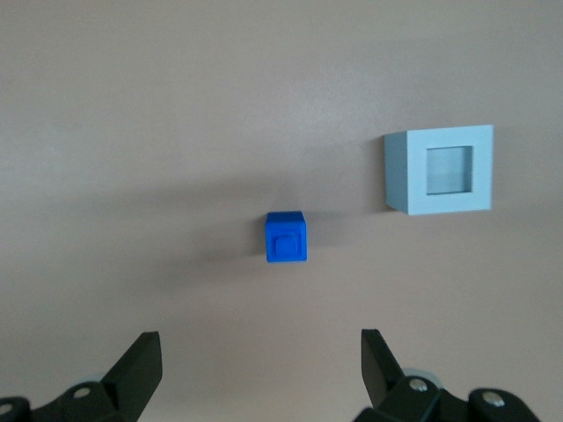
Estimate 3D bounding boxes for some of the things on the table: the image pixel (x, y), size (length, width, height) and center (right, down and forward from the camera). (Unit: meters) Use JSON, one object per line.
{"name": "light blue box", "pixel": [444, 170], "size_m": [0.095, 0.088, 0.080], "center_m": [0.173, -0.047, 0.388]}
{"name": "blue cube", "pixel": [285, 232], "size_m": [0.049, 0.044, 0.072], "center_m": [0.005, 0.026, 0.401]}

